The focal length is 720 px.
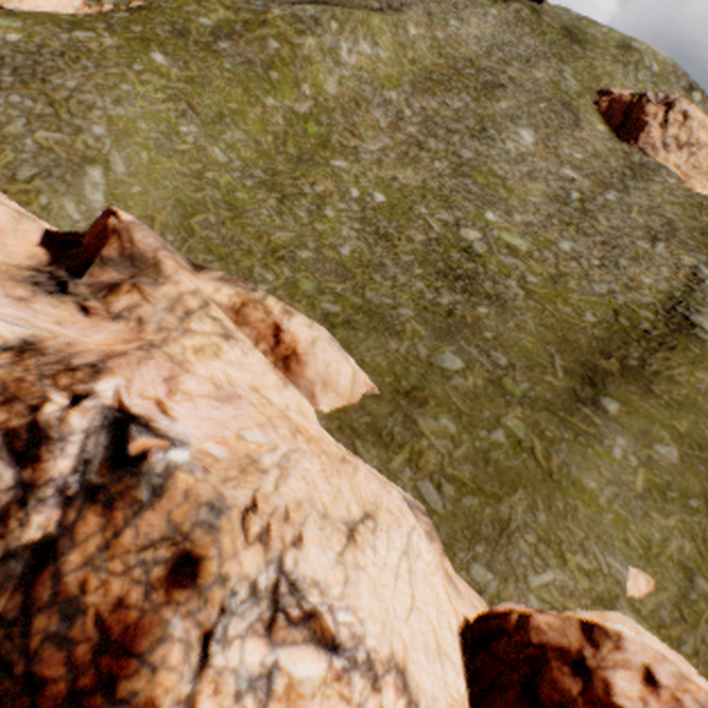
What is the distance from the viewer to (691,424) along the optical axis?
2905cm

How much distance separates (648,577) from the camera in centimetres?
2246

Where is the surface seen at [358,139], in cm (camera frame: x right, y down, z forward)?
(36, -1402, 4510)

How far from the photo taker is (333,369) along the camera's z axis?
25172 mm

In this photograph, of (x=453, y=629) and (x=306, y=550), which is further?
(x=453, y=629)

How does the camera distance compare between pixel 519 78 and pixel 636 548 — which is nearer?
pixel 636 548

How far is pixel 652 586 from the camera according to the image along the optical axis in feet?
73.1

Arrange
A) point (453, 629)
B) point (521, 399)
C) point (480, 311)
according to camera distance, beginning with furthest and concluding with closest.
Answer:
point (480, 311) → point (521, 399) → point (453, 629)

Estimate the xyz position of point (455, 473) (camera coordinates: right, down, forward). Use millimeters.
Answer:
(3280, 3527, 23679)

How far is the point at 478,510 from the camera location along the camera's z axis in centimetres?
2249

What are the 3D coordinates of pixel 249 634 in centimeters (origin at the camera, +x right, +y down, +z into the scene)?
(-149, 400, 1191)

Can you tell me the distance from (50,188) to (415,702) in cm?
2320

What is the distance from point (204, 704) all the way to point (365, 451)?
12648 mm

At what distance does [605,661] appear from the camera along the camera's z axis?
46.2ft

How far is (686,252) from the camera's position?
44841 millimetres

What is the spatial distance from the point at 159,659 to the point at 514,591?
11.7 metres

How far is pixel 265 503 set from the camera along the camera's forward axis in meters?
12.9

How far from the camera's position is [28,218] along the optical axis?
26.1 metres

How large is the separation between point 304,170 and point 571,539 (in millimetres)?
25183

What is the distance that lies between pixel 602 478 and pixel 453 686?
13.1 meters

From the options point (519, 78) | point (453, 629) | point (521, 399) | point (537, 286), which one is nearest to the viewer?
point (453, 629)

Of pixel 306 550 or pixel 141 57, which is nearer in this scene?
pixel 306 550

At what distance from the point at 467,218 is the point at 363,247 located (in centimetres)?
872
